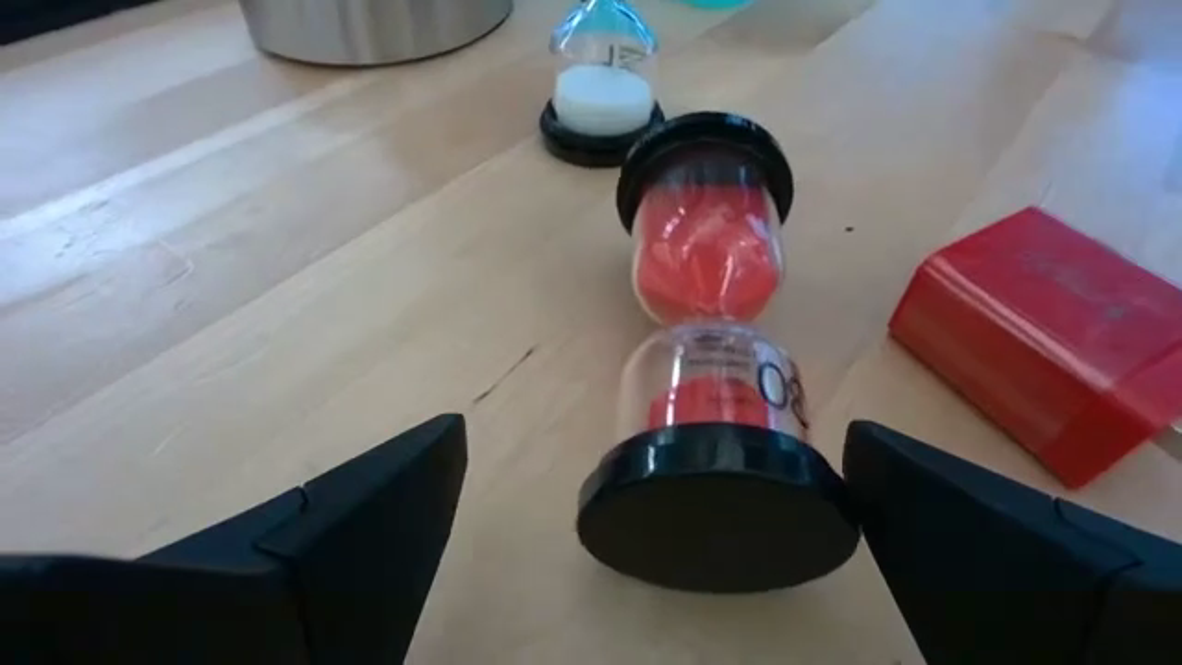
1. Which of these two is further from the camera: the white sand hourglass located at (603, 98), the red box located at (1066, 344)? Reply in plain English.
The white sand hourglass sits farther back.
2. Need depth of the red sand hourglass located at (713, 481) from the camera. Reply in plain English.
Roughly 0.088 m.
